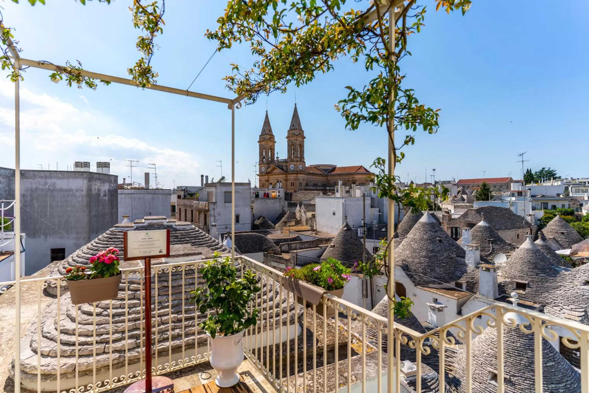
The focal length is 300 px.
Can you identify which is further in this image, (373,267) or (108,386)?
(108,386)

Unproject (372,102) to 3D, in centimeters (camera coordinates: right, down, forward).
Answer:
(40, -48, 155)

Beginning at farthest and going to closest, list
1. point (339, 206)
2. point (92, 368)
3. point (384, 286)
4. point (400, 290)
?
point (339, 206), point (400, 290), point (92, 368), point (384, 286)

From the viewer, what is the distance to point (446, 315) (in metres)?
11.1

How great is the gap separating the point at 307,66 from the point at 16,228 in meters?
2.32

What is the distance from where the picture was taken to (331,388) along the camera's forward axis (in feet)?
8.76

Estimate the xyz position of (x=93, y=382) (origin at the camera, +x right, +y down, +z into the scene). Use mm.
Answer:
(-1817, 1680, 2746)

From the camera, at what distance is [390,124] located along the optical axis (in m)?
1.56

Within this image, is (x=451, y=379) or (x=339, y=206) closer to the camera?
(x=451, y=379)

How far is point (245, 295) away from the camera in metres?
2.57

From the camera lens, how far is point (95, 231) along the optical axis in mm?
16188

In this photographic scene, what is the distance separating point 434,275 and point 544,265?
3864mm

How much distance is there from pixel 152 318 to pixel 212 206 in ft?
68.8

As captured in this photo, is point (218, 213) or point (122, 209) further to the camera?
point (218, 213)

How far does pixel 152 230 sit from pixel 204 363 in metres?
1.72

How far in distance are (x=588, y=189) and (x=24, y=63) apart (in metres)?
63.9

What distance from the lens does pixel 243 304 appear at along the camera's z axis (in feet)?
8.45

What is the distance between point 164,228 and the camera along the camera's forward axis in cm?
859

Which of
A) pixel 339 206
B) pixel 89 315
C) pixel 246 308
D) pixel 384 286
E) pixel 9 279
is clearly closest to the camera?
pixel 384 286

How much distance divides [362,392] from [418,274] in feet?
41.8

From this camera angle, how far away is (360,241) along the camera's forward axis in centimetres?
1681

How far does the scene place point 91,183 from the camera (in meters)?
15.8

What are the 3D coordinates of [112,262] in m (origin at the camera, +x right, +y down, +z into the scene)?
(-1.58, 0.57, 2.63)
